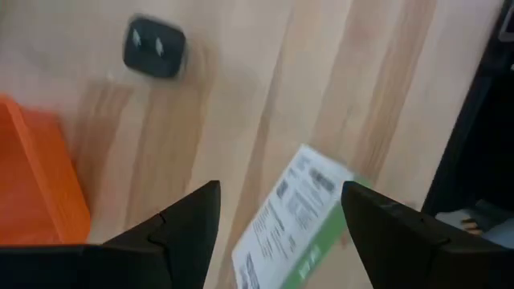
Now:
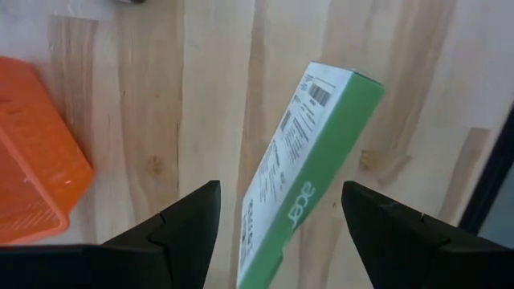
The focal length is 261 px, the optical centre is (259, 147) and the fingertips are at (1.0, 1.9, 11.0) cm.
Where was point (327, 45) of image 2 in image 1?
[316, 131]
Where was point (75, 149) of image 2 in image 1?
[80, 195]
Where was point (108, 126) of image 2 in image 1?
[118, 179]
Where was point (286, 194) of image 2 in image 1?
[299, 255]
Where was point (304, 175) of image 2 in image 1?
[315, 242]
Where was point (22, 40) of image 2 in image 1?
[55, 96]
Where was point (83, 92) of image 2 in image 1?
[102, 148]
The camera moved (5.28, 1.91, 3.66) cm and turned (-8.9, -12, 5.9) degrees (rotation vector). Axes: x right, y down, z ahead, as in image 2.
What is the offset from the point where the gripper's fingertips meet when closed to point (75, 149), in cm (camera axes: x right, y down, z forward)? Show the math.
Same point in image 1: (80, 195)
Lens distortion: small
With the camera's turn undone = (80, 195) rotated by (8.9, 12, -5.9) degrees = (157, 164)
Shift in x = 157 - 75 = 82 px
Pixels from centre = 157 - 259 = -102 px
Depth = (focal length * move right - pixels from centre * move ahead) / shift = (261 * 5.28 - (-102) * 3.66) / 82 = (1378.08 - (-373.32)) / 82 = 1751.4 / 82 = 21.4 cm
Right of the camera ≈ -15.3 cm
Down from the camera ≈ 0.2 cm
From the fingertips = (right, down, depth) - fingertips = (-15.3, 0.2, 21.4) - (1.0, 1.9, 11.0) = (-16.3, -1.7, 10.4) cm
Would the fingertips close on that exact spot? no
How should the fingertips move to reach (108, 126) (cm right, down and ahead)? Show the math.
Same point in image 1: (118, 179)
Lens distortion: small
With the camera's turn undone = (118, 179) rotated by (8.9, 12, -5.9) degrees = (185, 148)
Shift in x = 185 - 108 = 77 px
Pixels from centre = 185 - 259 = -74 px
Depth = (focal length * move right - pixels from centre * move ahead) / shift = (261 * 5.28 - (-74) * 3.66) / 77 = (1378.08 - (-270.84)) / 77 = 1648.92 / 77 = 21.4 cm
Right of the camera = (x - centre x) * depth / focal length = (108 - 259) * 21.4 / 261 = -12.4 cm
Down from the camera = (y - centre y) * depth / focal length = (126 - 147) * 21.4 / 261 = -1.7 cm
From the fingertips = (right, down, depth) - fingertips = (-12.4, -1.7, 21.4) - (1.0, 1.9, 11.0) = (-13.4, -3.6, 10.4) cm
Would the fingertips close on that exact spot? no
